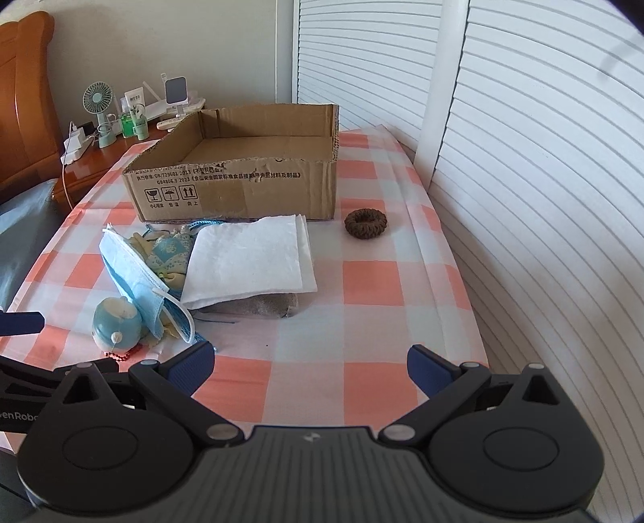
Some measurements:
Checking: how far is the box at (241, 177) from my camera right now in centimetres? 29.7 cm.
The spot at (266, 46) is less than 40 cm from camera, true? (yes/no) No.
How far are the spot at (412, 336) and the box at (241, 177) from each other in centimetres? 23.0 cm.
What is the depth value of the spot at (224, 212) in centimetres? 33.3 cm.
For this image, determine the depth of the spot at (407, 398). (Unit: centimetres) 20.5 cm.
